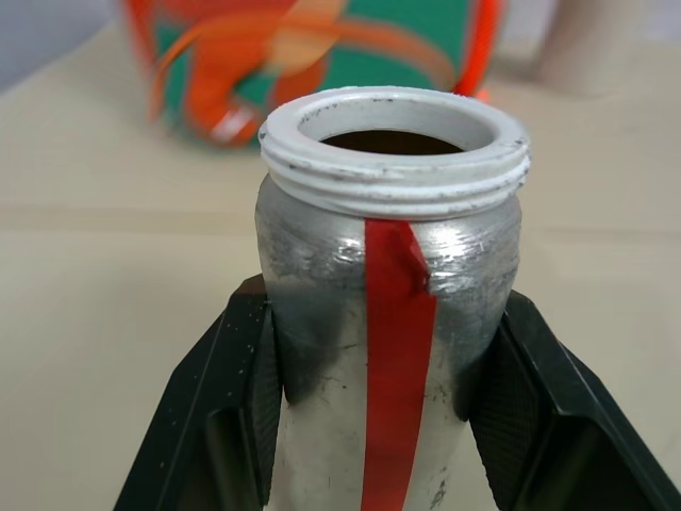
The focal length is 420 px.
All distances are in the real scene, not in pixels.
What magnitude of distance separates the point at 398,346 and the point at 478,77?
0.252m

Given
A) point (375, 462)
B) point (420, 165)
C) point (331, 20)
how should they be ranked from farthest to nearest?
point (331, 20) > point (375, 462) > point (420, 165)

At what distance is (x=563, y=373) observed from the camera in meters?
0.061

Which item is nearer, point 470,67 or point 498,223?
point 498,223

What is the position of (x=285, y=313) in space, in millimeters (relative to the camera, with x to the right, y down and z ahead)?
(-9, 9, 68)

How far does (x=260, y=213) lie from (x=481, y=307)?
1.44 inches

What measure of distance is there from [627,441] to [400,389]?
0.105ft

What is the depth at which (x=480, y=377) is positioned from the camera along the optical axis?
0.073 m

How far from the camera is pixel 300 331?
0.067 meters

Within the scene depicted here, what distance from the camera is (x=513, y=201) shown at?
2.50 inches

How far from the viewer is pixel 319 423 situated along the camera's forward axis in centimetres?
7.5

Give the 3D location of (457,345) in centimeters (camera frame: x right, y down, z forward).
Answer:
(1.8, 1.3, 6.4)

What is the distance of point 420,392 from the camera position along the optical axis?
6.7 centimetres

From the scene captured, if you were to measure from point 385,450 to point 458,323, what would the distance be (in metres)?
0.030

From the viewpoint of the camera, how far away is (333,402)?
0.232 feet

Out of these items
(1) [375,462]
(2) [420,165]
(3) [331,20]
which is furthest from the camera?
(3) [331,20]

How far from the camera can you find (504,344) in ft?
0.222

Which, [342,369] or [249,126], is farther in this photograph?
[249,126]

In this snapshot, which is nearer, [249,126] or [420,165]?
[420,165]

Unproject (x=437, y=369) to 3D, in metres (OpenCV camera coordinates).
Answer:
(0.015, 0.018, 0.065)

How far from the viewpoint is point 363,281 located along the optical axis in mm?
58

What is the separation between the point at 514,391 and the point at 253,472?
4.2 cm

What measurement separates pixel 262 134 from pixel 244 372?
0.036 metres
